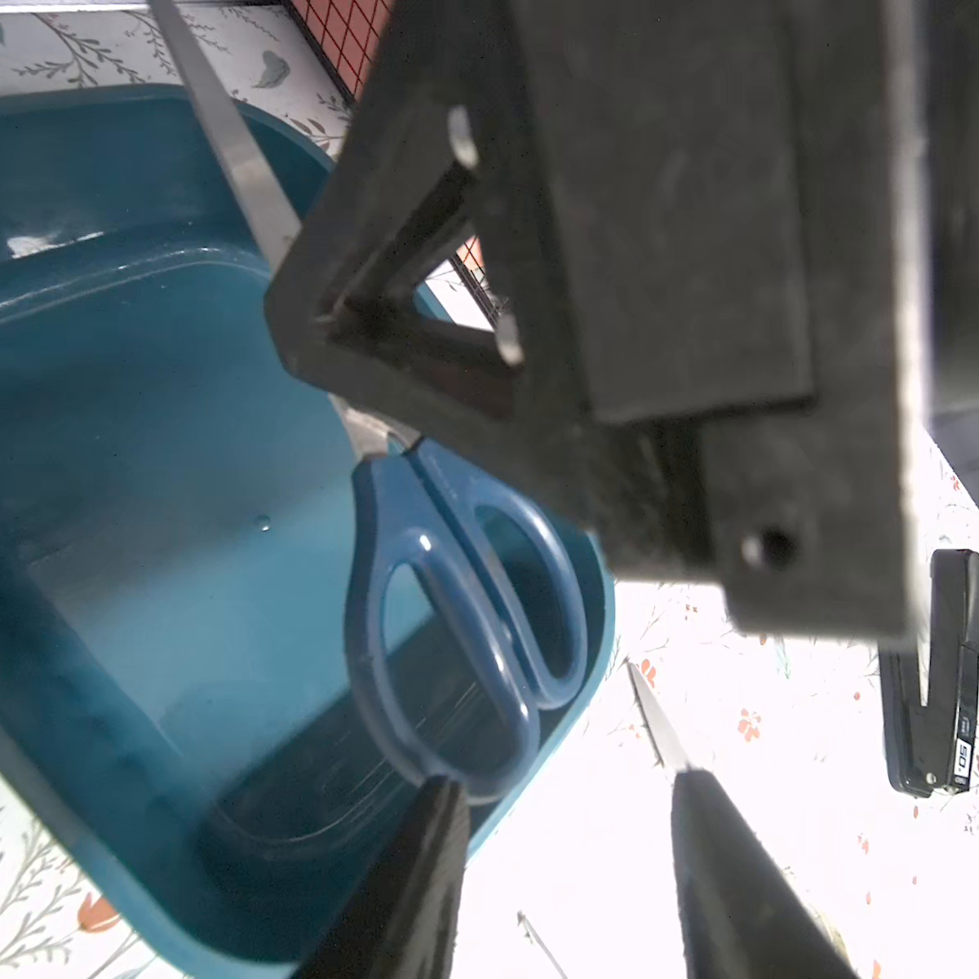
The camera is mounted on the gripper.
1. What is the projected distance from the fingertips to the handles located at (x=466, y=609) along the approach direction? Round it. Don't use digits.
three centimetres
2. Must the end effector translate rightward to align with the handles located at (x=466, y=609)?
nope
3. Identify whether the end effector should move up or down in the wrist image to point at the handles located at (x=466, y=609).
up
